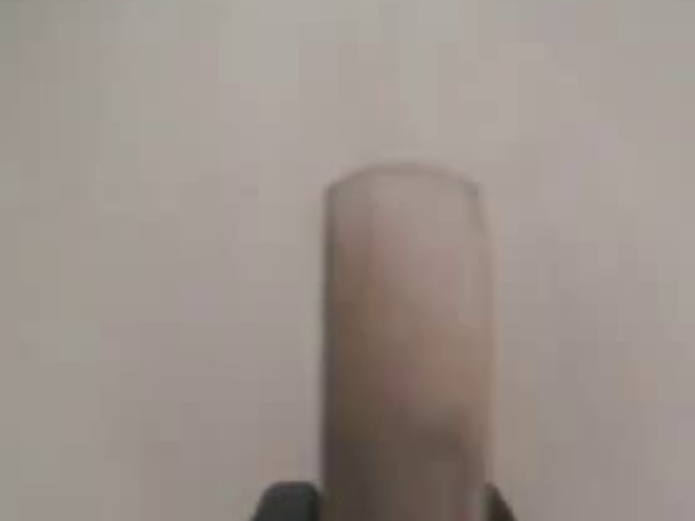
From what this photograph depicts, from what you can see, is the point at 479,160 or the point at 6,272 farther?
the point at 479,160

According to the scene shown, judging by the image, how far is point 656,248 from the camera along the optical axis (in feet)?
1.47

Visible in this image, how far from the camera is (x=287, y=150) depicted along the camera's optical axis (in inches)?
20.98

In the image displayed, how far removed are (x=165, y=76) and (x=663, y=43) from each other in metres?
0.24

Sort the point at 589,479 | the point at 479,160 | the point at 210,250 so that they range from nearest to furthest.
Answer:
the point at 589,479 < the point at 210,250 < the point at 479,160

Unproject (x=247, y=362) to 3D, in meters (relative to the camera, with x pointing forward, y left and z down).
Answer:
(0.412, 0.033, 0.034)

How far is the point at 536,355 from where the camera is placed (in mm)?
402

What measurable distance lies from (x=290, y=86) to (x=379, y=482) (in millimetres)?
515

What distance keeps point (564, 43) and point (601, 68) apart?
3.4 centimetres

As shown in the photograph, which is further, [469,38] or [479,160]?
[469,38]

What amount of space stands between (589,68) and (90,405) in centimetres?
29.7

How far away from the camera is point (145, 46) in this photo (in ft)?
2.10

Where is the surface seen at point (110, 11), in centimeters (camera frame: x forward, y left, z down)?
(68.5, 13.2, -13.9)

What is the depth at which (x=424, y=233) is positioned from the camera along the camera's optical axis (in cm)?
8.1

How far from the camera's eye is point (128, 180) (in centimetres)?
52.2

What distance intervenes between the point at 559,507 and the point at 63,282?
0.689 feet

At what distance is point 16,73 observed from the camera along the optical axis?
62.4 cm

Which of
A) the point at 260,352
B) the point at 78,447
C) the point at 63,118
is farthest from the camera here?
the point at 63,118

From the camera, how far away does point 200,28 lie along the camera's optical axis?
0.65 metres

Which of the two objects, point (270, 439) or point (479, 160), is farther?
point (479, 160)

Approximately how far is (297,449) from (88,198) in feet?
0.61

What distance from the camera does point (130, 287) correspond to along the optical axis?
454 millimetres

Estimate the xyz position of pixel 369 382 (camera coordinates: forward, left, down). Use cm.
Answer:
(8.1, -0.1, 0.8)
